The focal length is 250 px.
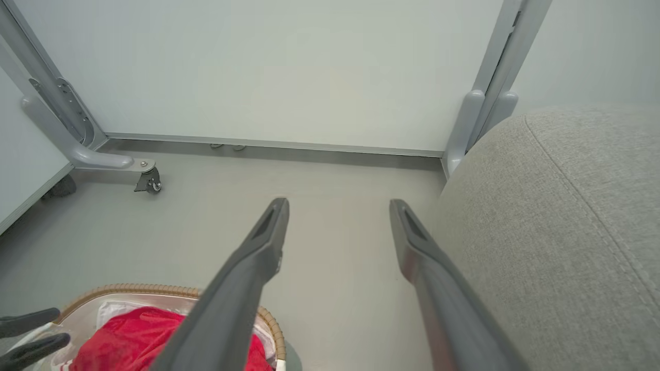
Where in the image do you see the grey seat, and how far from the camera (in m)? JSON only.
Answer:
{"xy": [556, 232], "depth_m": 0.187}

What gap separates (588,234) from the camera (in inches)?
6.72

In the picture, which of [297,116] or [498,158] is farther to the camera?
[297,116]

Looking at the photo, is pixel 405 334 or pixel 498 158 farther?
pixel 405 334

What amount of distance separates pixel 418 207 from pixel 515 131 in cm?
34.3

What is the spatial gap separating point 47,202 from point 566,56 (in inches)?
47.93

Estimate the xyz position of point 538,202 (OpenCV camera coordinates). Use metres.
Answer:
(0.175, 0.015, 0.209)

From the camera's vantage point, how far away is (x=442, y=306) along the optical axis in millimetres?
64

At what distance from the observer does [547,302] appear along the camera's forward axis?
17.3 cm

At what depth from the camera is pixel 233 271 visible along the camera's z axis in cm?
7.5

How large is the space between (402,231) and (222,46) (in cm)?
56.4

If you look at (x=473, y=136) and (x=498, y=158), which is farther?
(x=473, y=136)

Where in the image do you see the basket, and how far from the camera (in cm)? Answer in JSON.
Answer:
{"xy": [154, 289], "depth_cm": 31.5}

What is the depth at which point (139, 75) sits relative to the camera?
1.861 ft

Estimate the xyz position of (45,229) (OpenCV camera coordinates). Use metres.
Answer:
(-0.672, 0.105, 0.568)

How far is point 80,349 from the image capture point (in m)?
0.27

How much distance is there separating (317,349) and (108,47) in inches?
28.94

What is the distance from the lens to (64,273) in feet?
1.61

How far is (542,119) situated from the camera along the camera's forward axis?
0.852 feet

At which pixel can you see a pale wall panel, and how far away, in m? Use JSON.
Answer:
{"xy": [288, 66], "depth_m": 0.521}
